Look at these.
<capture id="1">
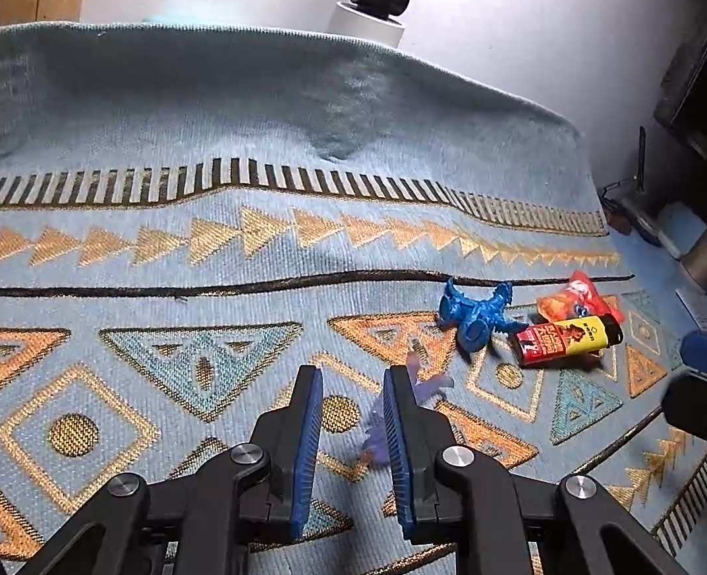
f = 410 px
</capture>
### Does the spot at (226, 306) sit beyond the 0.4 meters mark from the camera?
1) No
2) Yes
1) No

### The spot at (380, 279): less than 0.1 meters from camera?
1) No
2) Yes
1) No

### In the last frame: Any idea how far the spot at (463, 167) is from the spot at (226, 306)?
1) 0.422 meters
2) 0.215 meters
2) 0.215 meters

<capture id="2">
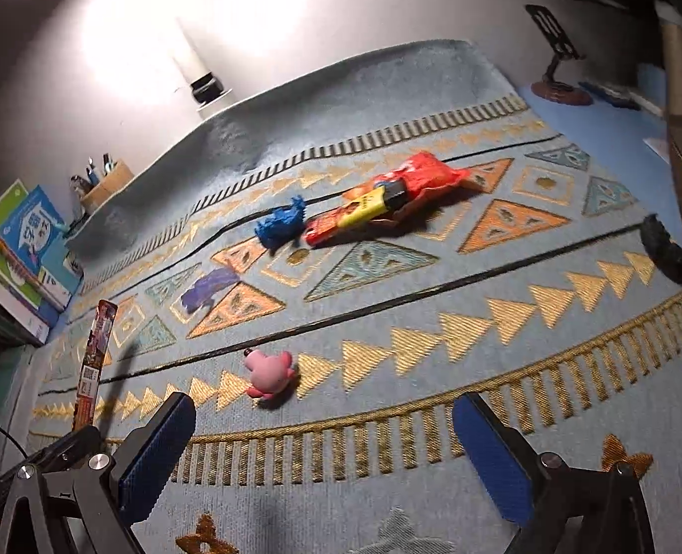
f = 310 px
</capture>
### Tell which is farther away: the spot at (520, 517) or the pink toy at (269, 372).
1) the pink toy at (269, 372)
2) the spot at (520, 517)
1) the pink toy at (269, 372)

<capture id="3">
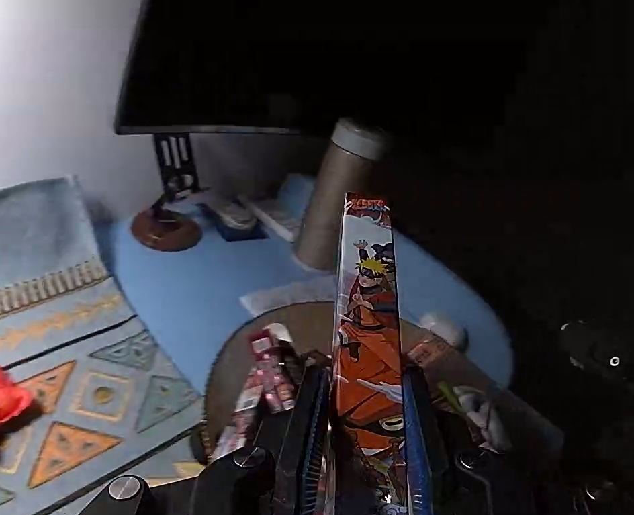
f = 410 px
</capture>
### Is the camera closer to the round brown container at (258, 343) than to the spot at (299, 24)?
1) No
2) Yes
2) Yes

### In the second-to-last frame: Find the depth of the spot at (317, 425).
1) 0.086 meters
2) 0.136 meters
2) 0.136 meters

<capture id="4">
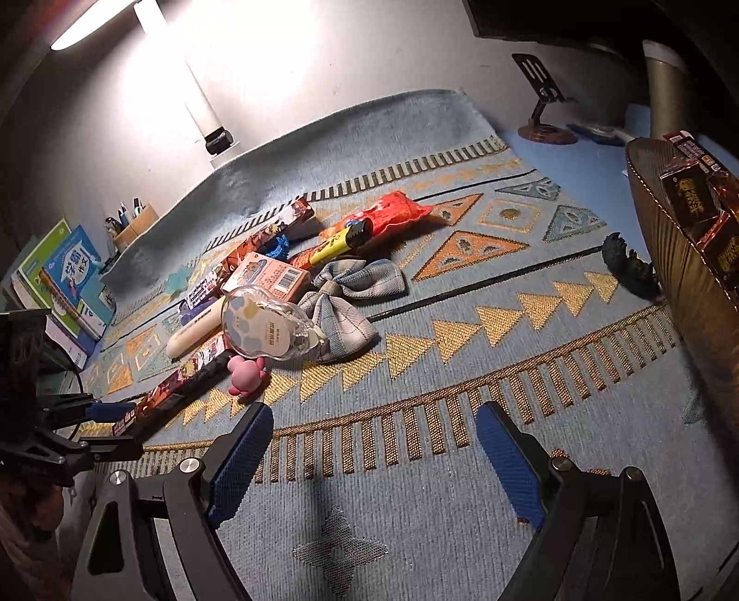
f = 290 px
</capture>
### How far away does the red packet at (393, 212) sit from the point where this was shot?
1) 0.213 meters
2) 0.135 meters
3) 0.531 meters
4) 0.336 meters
1) 0.213 meters

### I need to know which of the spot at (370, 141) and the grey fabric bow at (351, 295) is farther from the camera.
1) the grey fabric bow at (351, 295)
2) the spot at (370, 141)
2) the spot at (370, 141)

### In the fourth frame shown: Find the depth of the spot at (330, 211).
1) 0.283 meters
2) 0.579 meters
1) 0.283 meters

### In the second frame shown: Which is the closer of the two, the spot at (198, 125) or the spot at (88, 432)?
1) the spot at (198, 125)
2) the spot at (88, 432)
2) the spot at (88, 432)

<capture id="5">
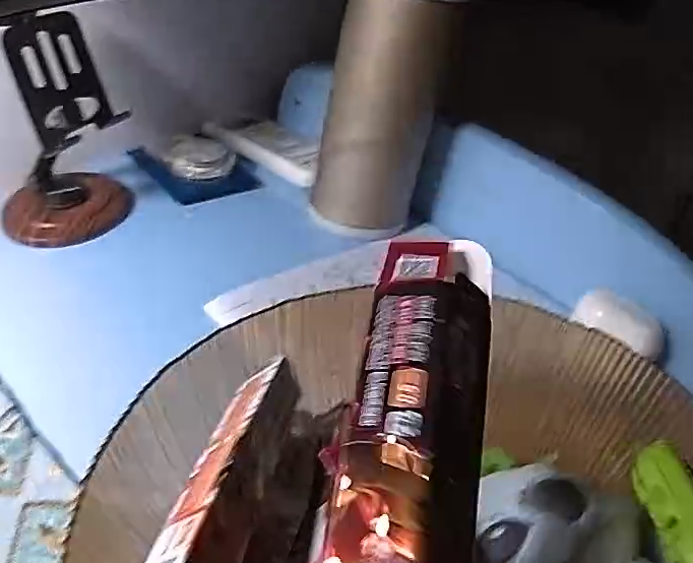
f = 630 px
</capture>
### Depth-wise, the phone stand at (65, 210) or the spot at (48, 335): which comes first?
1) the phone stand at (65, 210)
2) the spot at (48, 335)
2) the spot at (48, 335)

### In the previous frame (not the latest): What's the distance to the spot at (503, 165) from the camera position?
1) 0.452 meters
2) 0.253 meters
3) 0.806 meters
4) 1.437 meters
2) 0.253 meters

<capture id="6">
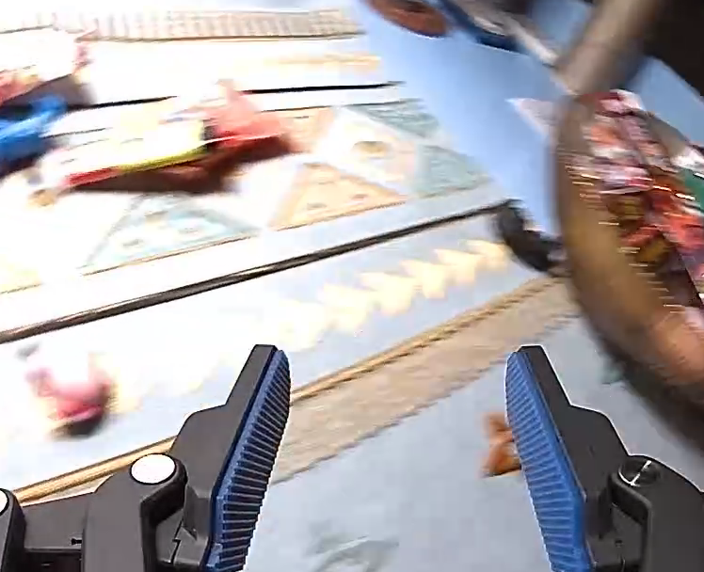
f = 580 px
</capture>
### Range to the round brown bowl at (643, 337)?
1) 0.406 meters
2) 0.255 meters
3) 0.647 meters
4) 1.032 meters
2) 0.255 meters

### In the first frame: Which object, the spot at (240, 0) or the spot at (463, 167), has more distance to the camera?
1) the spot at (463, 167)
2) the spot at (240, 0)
1) the spot at (463, 167)

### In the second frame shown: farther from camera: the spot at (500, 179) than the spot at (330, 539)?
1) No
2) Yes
2) Yes

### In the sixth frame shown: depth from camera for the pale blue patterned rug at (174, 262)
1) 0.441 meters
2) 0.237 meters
2) 0.237 meters

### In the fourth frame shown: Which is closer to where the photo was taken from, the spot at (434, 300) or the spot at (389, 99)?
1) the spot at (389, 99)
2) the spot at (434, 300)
2) the spot at (434, 300)

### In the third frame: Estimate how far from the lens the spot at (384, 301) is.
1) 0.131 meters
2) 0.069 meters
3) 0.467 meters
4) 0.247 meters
1) 0.131 meters

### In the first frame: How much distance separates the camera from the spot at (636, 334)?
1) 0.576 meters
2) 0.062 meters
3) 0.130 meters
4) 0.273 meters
4) 0.273 meters

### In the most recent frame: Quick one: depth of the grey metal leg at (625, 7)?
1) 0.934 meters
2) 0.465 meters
2) 0.465 meters

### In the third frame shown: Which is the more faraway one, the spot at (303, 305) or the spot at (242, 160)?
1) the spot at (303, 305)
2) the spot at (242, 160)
2) the spot at (242, 160)

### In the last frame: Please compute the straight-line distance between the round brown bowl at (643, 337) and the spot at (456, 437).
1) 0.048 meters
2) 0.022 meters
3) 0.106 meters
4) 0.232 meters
3) 0.106 meters

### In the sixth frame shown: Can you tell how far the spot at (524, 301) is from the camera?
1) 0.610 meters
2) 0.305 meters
2) 0.305 meters

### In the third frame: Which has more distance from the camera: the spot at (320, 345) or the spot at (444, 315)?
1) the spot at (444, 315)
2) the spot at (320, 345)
1) the spot at (444, 315)

